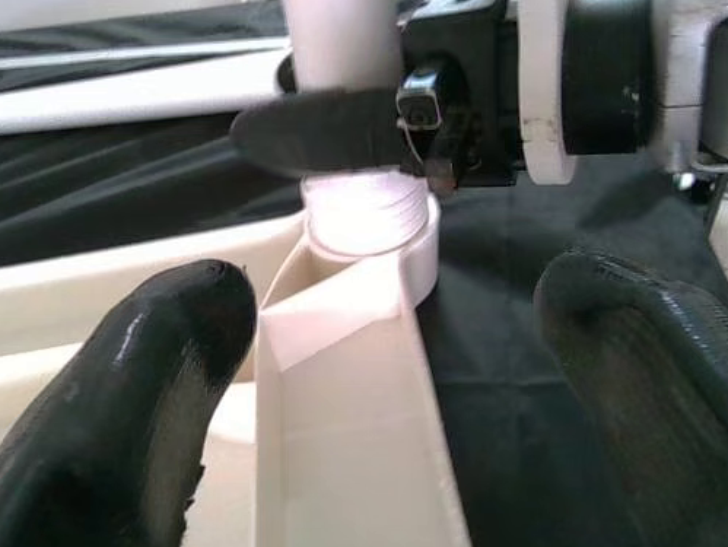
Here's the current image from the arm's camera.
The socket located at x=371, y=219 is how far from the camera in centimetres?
24.1 cm
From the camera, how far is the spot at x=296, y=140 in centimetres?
18.4 cm
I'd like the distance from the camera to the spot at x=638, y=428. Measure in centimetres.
7.6 cm
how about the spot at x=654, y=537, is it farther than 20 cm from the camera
No
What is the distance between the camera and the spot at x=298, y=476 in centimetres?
20.4 cm
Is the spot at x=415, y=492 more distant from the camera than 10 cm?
Yes
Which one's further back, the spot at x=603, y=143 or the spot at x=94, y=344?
The spot at x=603, y=143
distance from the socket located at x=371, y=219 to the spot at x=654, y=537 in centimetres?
18.0 cm
